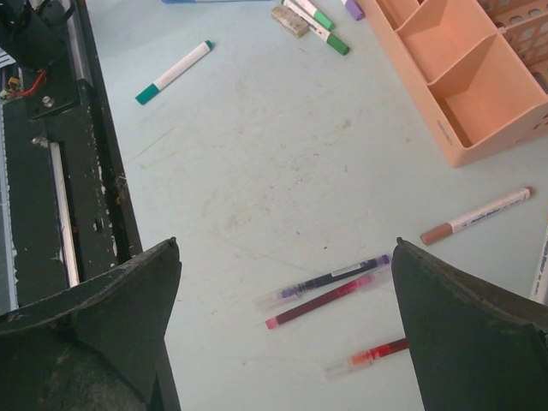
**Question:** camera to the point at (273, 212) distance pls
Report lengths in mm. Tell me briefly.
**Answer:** Roughly 405 millimetres.

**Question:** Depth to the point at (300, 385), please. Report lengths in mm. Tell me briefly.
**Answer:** 344 millimetres, roughly.

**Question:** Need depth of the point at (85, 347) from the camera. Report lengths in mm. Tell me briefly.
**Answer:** I'd estimate 80 millimetres.

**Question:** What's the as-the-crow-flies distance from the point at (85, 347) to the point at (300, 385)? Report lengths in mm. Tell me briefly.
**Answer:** I get 305 millimetres.

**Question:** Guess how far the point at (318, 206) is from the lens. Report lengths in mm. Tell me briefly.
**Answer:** About 399 millimetres from the camera.

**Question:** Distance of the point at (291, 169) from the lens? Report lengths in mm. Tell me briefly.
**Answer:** Estimated at 419 millimetres.

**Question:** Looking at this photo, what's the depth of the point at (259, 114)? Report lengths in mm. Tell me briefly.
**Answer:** Roughly 450 millimetres.

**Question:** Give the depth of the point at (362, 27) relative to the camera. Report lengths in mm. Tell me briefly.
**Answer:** Roughly 467 millimetres.

